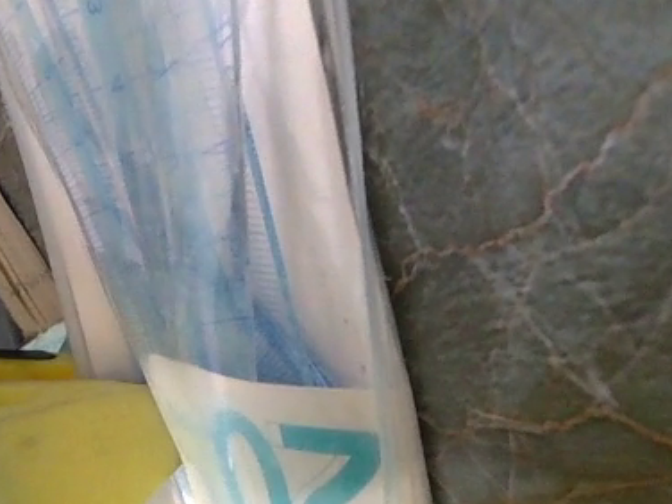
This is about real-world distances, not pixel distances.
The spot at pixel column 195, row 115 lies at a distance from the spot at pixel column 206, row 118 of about 0.2 cm.
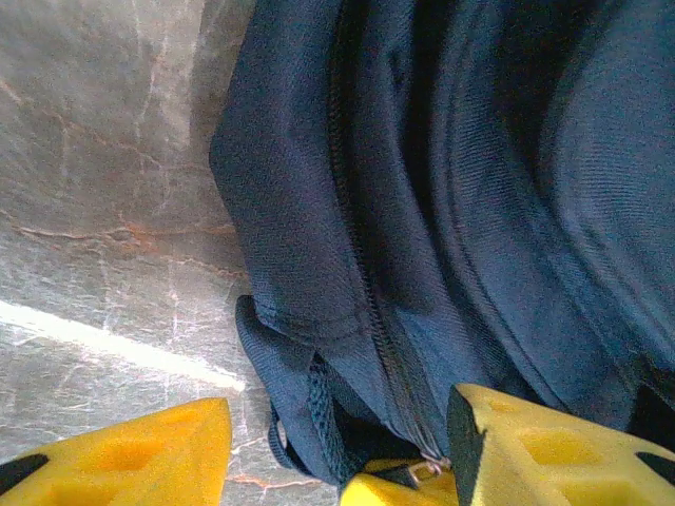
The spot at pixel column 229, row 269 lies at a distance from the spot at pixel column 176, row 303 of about 2.0 cm.
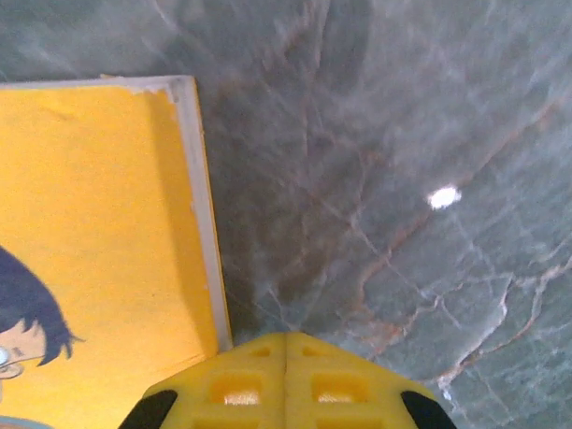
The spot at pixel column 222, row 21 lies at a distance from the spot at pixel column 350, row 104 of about 2.9 cm.
